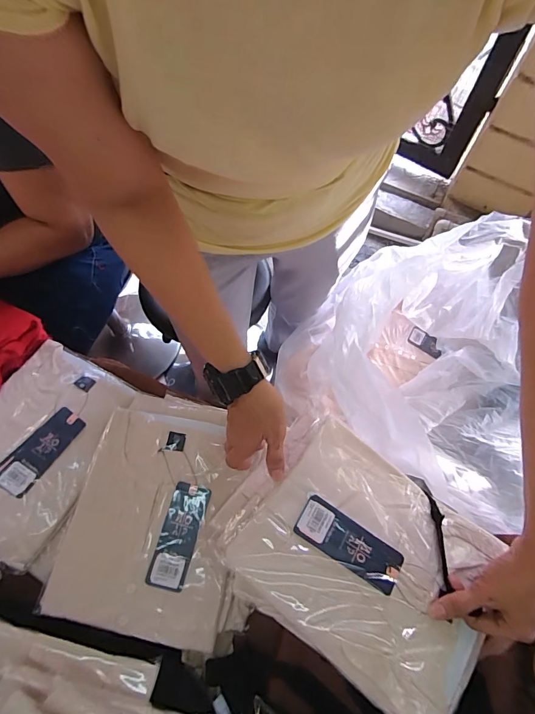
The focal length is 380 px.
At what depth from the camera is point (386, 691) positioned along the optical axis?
1.223ft

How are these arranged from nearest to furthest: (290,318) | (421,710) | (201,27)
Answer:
(201,27), (421,710), (290,318)

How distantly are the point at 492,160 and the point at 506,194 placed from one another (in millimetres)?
126

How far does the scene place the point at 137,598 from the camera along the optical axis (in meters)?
0.444

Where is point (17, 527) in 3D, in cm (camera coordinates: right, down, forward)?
(-31.1, 21.3, 47.3)

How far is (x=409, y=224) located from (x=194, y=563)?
146.7 cm

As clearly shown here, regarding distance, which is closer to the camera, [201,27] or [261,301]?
[201,27]

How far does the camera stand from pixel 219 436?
0.525 metres

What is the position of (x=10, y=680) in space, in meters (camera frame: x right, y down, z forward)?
(-0.249, 0.314, 0.368)

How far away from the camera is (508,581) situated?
367mm

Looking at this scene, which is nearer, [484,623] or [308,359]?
[484,623]

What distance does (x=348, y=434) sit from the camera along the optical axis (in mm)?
480

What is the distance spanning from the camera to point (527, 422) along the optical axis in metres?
0.344

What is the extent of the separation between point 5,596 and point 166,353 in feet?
2.858

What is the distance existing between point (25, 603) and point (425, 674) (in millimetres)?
483

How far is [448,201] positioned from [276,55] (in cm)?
150.9

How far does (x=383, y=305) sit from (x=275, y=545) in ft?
1.142

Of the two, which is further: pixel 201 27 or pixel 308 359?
pixel 308 359

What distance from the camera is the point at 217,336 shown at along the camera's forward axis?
39.0 centimetres

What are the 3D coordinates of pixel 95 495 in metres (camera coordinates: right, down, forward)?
(-0.228, 0.184, 0.504)

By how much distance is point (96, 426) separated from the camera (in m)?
0.543

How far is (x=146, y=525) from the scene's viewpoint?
474 millimetres

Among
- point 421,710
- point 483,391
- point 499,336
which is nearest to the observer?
point 421,710
